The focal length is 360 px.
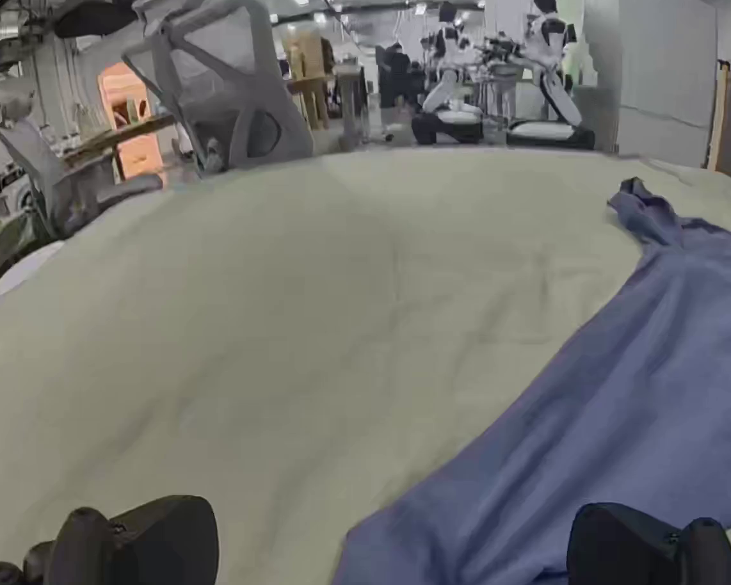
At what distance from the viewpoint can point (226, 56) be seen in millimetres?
752

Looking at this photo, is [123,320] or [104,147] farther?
[104,147]

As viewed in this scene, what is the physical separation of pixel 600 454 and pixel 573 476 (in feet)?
0.075

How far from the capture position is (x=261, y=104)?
2.937ft

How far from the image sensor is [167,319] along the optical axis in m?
0.328

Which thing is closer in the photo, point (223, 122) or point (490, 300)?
point (490, 300)

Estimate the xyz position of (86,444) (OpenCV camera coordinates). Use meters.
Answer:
(-0.207, 0.102, 0.200)

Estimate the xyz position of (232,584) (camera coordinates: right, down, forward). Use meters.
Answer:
(-0.065, 0.130, 0.123)

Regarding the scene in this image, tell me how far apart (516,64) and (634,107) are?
104.1 cm

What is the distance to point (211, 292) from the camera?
0.359 m

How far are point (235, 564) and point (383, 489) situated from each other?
8.3cm

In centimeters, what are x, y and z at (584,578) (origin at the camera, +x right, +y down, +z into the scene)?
(5.4, 7.0, 6.0)

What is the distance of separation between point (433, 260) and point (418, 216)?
5.08 inches

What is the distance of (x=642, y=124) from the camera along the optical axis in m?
2.248

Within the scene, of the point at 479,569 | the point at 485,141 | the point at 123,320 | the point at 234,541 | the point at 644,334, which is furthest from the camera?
the point at 485,141

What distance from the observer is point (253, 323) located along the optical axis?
30.0 cm

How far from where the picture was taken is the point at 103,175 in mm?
1544

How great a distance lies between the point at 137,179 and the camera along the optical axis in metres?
1.456

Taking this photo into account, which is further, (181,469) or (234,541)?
(181,469)

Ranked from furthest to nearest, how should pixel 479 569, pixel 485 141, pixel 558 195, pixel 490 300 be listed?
pixel 485 141 > pixel 558 195 > pixel 490 300 > pixel 479 569

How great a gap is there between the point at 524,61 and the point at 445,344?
2991 mm

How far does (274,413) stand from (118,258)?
19.40 inches

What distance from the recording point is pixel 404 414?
200 mm
